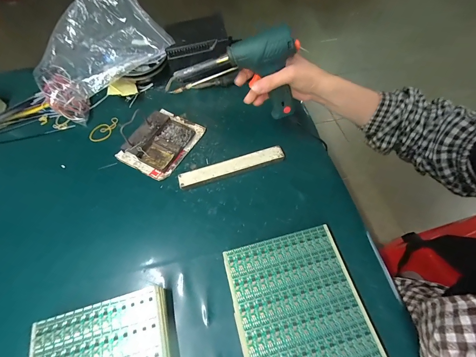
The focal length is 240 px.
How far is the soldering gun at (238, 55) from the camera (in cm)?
36.8
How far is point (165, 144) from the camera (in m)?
0.475
